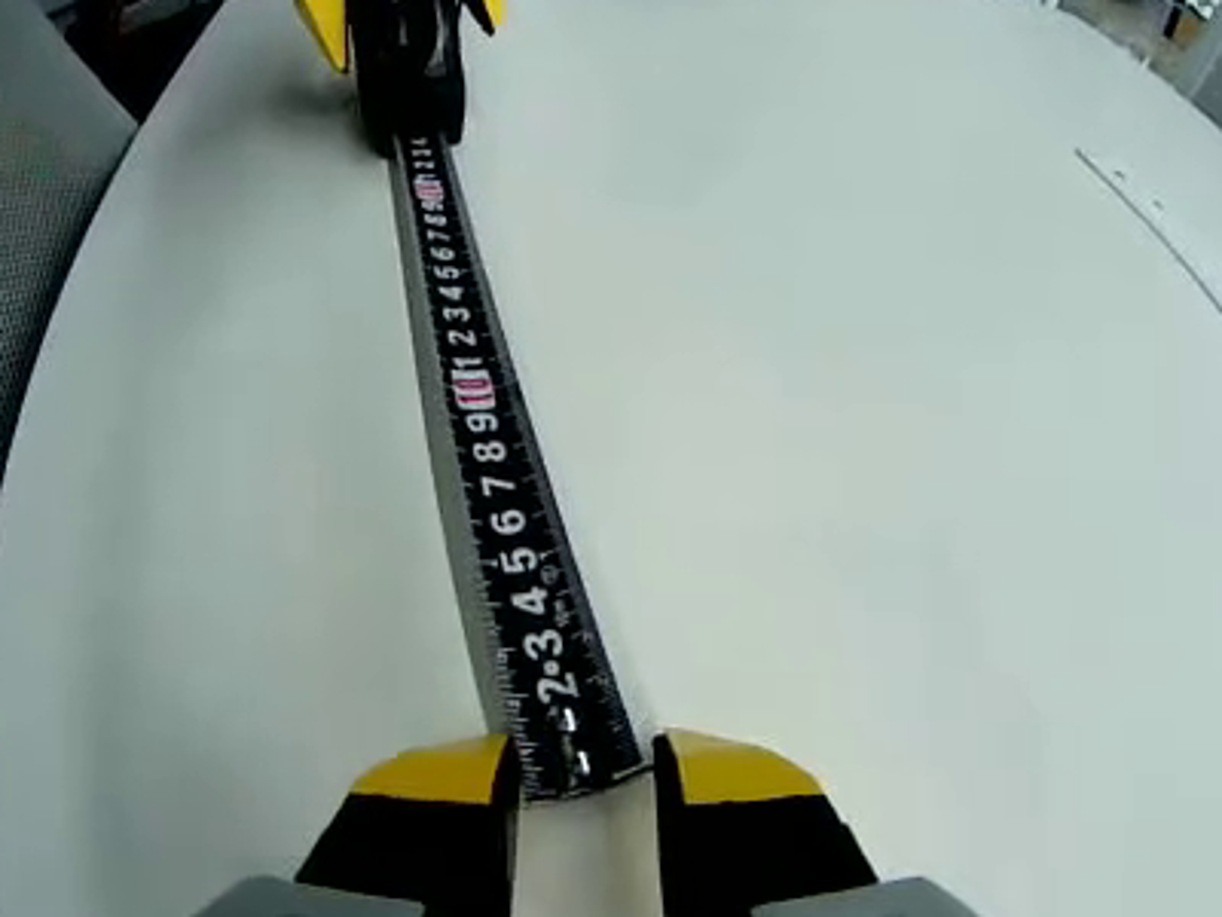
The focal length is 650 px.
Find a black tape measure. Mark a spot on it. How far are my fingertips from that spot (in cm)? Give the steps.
Where the fingertips would meet: at (586, 730), depth ≈ 12.5 cm
Black tape measure: at (533, 631), depth ≈ 13.5 cm
Ahead = object depth − fingertip depth = 13.5 − 12.5 = 1.0 cm
Right of the fingertips ≈ -1.1 cm
Down from the fingertips ≈ -2.0 cm
Total distance = √(ahead² + right² + down²) = √(1.0² + (-1.1)² + (-2.0)²) = 2.5 cm
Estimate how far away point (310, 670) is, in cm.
13.7
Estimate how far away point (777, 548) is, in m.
0.16
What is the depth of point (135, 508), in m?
0.16
